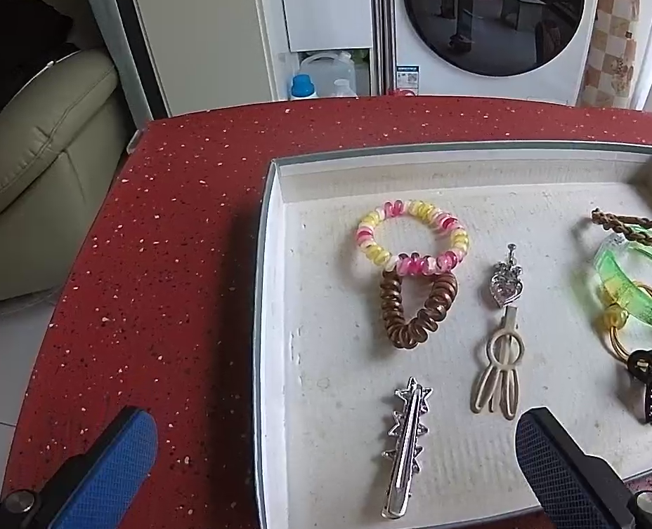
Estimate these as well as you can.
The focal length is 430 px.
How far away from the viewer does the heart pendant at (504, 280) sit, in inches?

Approximately 8.6 inches.

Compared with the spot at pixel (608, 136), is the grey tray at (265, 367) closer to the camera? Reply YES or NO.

YES

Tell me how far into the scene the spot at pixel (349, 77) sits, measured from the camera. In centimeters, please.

Somewhere near 113.9 centimeters.

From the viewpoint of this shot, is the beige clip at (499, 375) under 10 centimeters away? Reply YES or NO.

NO

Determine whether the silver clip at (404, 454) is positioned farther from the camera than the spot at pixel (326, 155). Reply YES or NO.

NO

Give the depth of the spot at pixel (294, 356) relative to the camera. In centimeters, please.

About 21.0 centimeters from the camera.

